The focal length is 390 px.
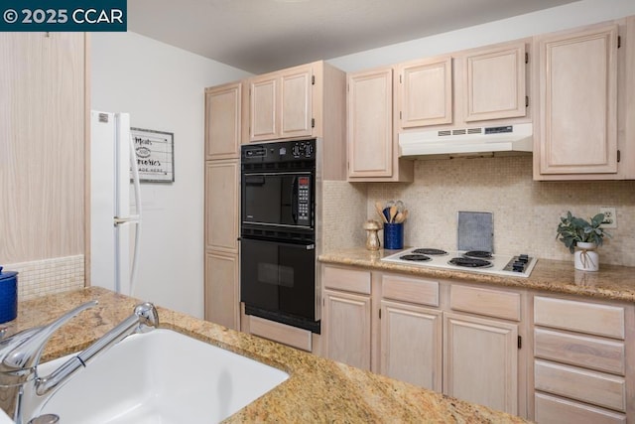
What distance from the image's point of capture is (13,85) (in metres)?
1.38

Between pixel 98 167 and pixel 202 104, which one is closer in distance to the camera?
pixel 98 167

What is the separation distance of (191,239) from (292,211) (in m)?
1.03

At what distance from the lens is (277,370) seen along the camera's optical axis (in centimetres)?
92

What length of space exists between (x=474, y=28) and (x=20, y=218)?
9.24 ft

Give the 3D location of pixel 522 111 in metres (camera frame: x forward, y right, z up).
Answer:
(2.20, 1.15, 0.56)

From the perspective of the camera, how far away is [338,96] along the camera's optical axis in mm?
2801

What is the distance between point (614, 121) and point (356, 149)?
1.46 meters

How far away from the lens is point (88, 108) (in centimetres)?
161

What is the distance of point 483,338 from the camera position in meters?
2.04

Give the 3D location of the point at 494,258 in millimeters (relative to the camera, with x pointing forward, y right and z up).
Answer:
(2479, 1116, -294)

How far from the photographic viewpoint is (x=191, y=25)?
8.78 ft

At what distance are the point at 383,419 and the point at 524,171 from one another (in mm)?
2247

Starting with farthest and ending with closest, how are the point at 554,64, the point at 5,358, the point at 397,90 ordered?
the point at 397,90 → the point at 554,64 → the point at 5,358

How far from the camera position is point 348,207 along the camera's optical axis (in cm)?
290

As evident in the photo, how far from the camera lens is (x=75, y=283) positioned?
1571 millimetres

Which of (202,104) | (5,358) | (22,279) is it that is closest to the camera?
(5,358)

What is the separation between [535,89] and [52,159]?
236 centimetres

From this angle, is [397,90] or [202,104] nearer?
[397,90]

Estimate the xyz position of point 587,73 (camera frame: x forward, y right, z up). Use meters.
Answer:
(2.02, 1.39, 0.71)

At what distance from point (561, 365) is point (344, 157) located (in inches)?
69.9

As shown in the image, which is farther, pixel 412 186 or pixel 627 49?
pixel 412 186

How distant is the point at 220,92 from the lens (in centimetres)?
318
